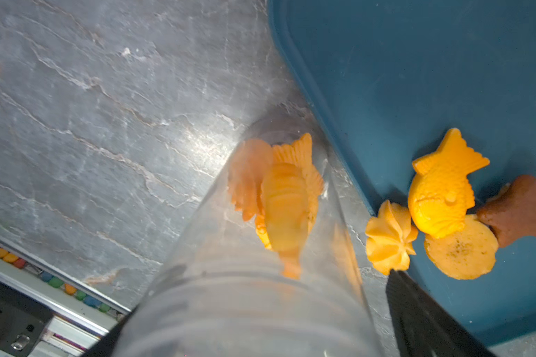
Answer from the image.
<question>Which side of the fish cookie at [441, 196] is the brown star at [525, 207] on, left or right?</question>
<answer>Right.</answer>
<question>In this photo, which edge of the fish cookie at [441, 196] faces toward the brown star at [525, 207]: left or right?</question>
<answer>Right.</answer>
